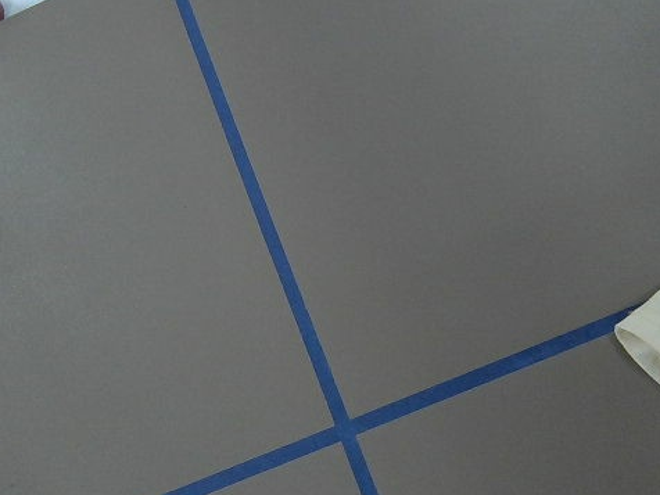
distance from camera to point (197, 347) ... 17.4in
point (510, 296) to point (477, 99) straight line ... 5.5in
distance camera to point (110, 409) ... 17.3in
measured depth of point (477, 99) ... 17.7in
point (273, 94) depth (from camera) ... 18.5in
